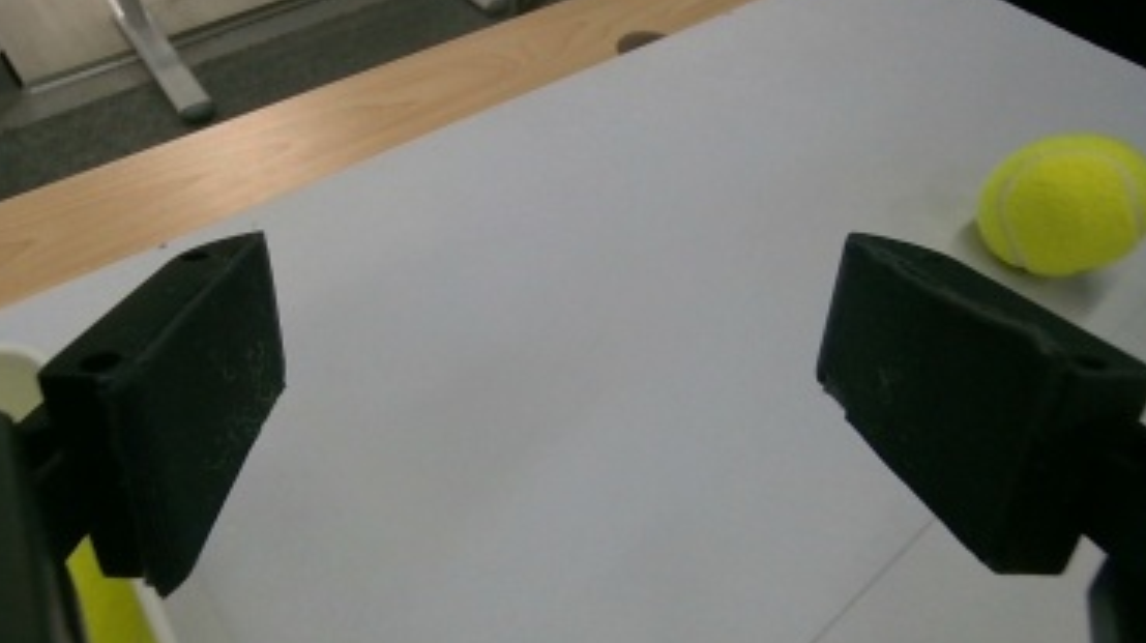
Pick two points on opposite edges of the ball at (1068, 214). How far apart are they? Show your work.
Actual span ≈ 6.4 cm
Endpoints: (1068, 135), (1068, 274)
Apparent span = 274 - 135 = 139 px
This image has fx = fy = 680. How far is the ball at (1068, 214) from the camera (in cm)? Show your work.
Distance = focal length * actual span / apparent span = 680 * 6.4 / 139 = 31.3 cm
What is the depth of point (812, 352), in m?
0.302
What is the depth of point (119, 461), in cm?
6.7
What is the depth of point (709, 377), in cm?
29.1
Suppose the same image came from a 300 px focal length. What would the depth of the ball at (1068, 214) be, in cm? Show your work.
Distance = focal length * actual span / apparent span = 300 * 6.4 / 139 = 13.8 cm
